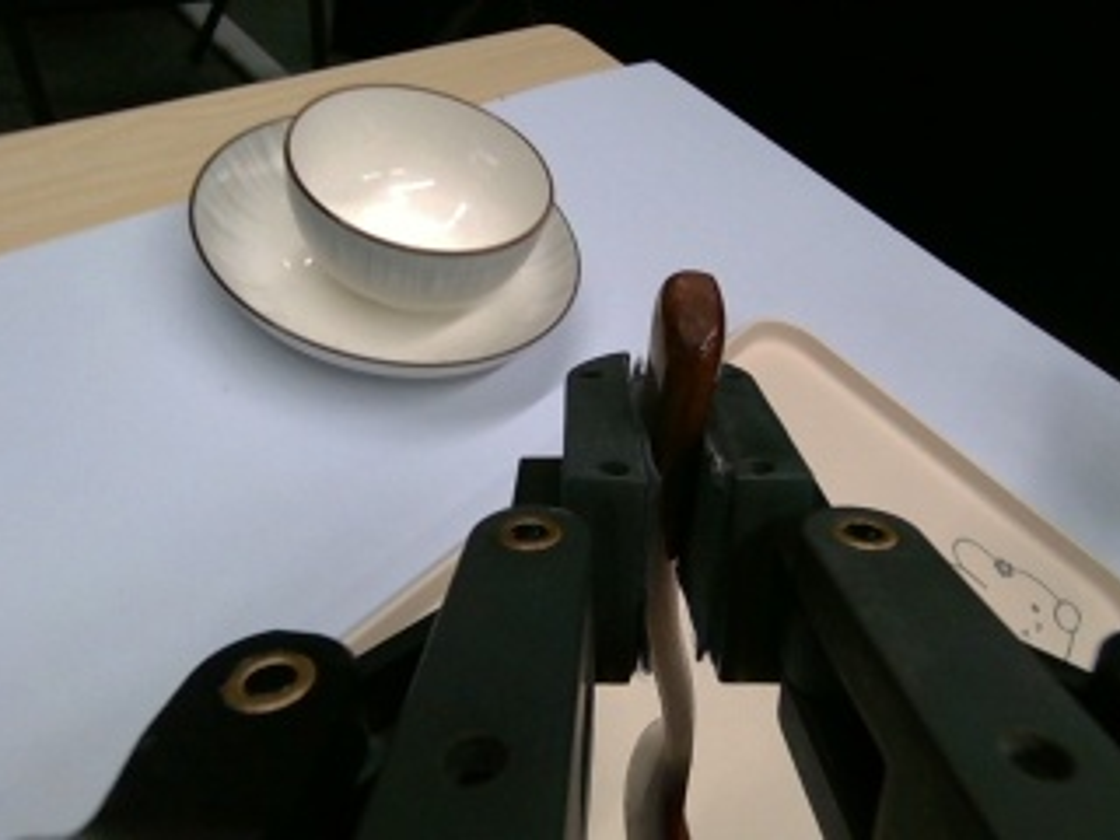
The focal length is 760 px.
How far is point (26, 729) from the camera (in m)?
0.222
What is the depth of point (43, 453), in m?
0.274
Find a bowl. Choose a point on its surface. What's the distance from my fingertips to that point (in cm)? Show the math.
Where the fingertips would meet: pixel (669, 433), depth ≈ 11.2 cm
Bowl: pixel (418, 180), depth ≈ 37.3 cm
Ahead = object depth - fingertip depth = 37.3 - 11.2 = 26.1 cm
Right of the fingertips ≈ -10.0 cm
Down from the fingertips ≈ -12.0 cm
Straight-line distance = √(ahead² + right² + down²) = √(26.1² + (-10.0)² + (-12.0)²) = 30.4 cm
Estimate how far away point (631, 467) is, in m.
0.085
